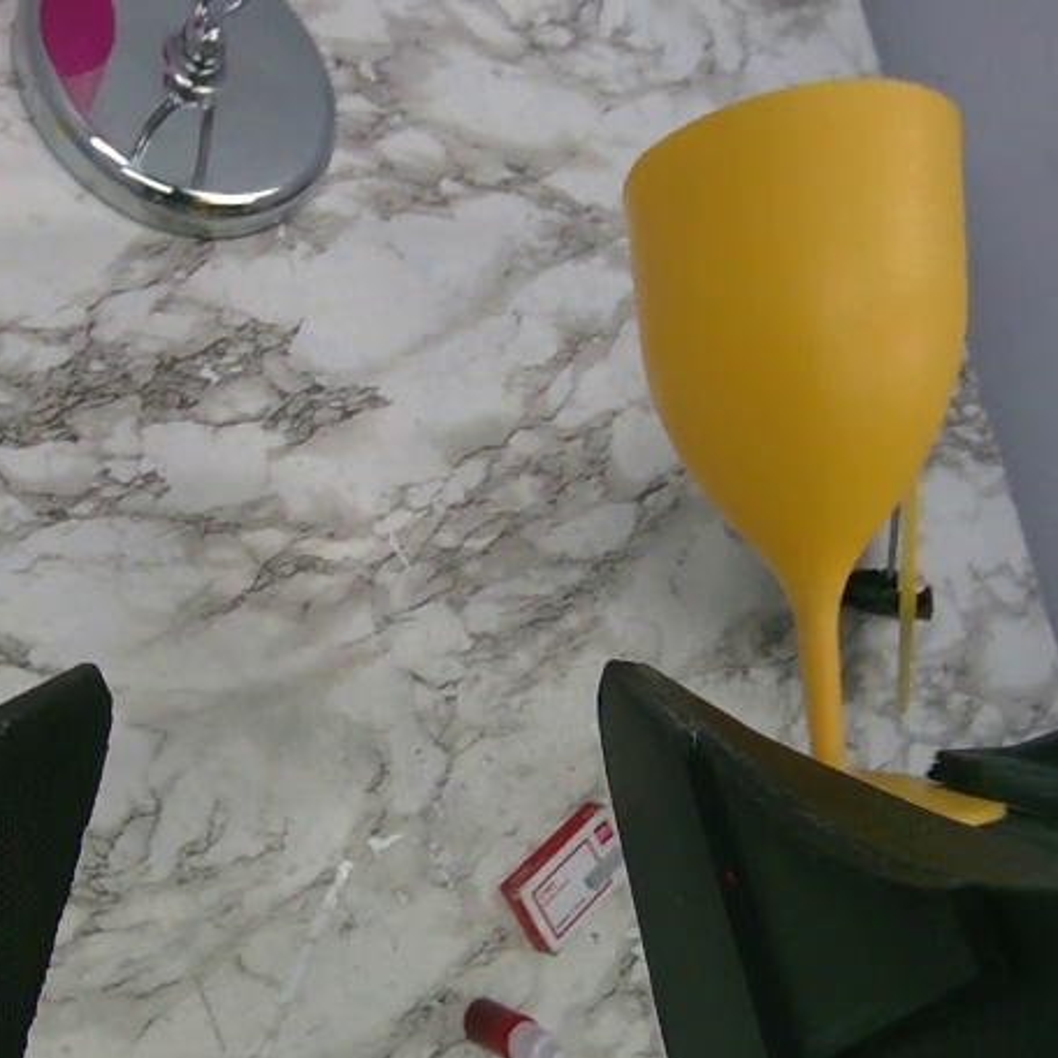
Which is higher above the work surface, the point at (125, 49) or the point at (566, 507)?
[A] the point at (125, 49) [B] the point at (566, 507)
[A] the point at (125, 49)
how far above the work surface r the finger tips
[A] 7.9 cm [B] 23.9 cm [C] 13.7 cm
[B] 23.9 cm
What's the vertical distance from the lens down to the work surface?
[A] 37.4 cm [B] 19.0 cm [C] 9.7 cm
[A] 37.4 cm
